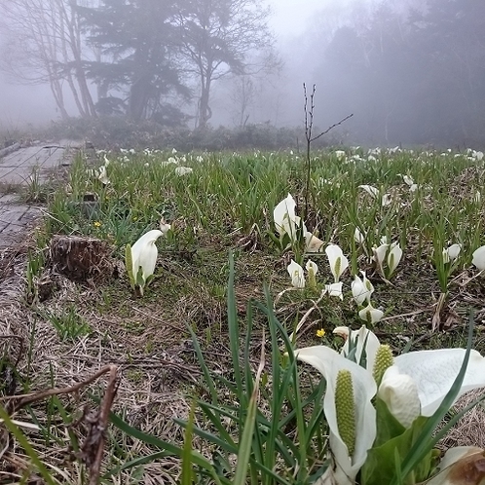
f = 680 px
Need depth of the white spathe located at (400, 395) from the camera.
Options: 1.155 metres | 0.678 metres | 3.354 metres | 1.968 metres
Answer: 1.155 metres
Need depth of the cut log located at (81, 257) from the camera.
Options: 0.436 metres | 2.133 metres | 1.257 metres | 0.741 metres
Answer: 2.133 metres
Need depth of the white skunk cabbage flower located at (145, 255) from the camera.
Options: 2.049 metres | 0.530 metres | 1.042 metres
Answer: 2.049 metres
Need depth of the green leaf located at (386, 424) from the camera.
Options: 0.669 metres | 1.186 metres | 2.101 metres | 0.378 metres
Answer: 1.186 metres
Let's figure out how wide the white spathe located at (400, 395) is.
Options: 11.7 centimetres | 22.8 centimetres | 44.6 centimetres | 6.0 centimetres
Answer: 6.0 centimetres
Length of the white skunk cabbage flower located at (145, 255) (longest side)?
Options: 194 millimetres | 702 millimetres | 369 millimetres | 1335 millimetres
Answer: 194 millimetres
